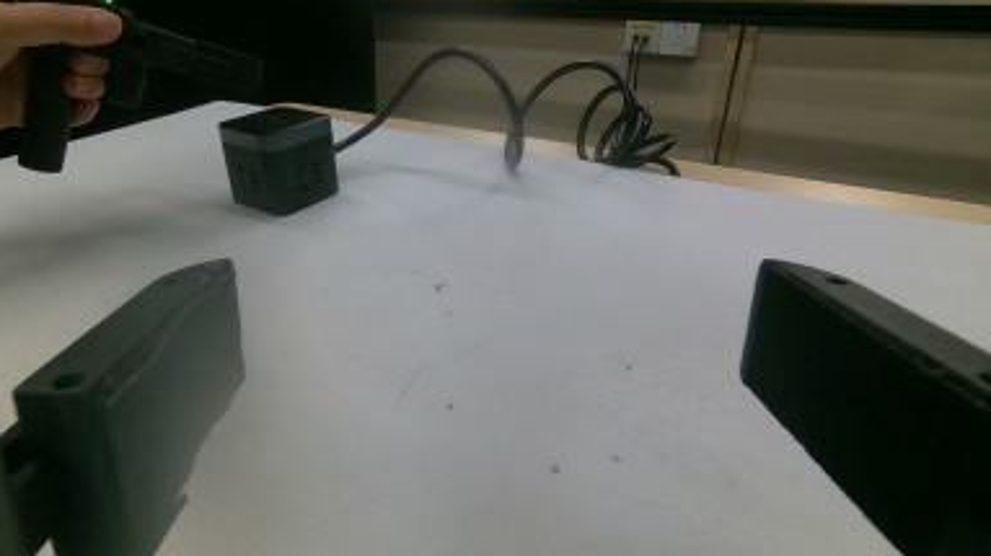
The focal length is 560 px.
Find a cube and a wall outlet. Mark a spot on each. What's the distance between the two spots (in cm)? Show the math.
Cube: at (278, 161), depth: about 36.0 cm
Wall outlet: at (661, 37), depth: about 135.0 cm
Difference across the image: about 77.6 cm
Depth difference = 135.0 - 36.0 = 99.0 cm
Straight-line distance = sqrt(difference across the image^2 + depth difference^2) = sqrt(77.6^2 + 99.0^2) = 125.8 cm
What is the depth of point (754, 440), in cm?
19.6
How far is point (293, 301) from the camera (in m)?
0.285
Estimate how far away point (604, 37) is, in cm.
141.6
